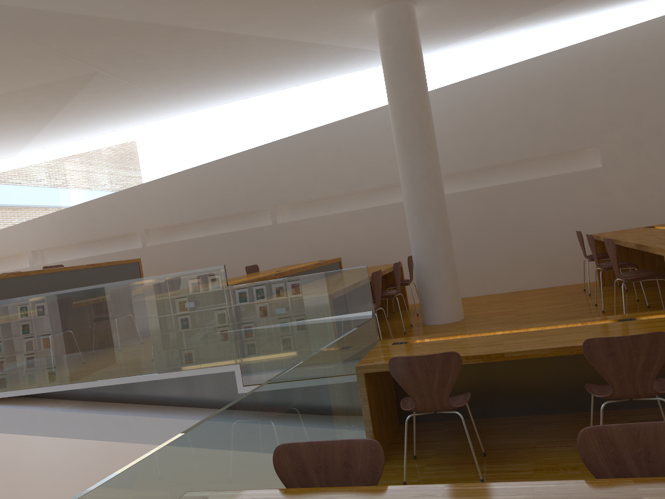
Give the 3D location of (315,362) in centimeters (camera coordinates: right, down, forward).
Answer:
(-9, 60, 309)

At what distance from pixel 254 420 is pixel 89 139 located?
26.4ft

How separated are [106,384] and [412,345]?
8.36 feet

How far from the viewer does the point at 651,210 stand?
690cm

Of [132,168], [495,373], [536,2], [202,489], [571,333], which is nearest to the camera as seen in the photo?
[202,489]

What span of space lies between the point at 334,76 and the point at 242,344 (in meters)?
4.74

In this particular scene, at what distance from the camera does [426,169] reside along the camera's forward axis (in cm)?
577

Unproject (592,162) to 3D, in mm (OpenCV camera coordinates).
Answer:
(3274, -1100, 7250)

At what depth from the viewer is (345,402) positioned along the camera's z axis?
3.40 m

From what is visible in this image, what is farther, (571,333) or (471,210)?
(471,210)

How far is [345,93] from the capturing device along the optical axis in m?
8.01

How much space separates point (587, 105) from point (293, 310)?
193 inches

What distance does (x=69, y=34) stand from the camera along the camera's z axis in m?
5.75

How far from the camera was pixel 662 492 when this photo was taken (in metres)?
1.42

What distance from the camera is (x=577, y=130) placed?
7083 millimetres

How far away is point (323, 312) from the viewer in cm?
424

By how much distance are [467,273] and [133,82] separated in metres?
4.89

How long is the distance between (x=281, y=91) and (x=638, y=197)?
16.0ft

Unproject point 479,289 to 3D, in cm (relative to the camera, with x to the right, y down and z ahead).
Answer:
(192, 52, 752)

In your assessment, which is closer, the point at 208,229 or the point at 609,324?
the point at 609,324

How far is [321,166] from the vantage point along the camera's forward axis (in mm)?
8033

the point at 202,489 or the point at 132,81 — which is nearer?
the point at 202,489

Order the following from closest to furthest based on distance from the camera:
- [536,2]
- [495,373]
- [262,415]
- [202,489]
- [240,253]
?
[202,489]
[262,415]
[495,373]
[536,2]
[240,253]
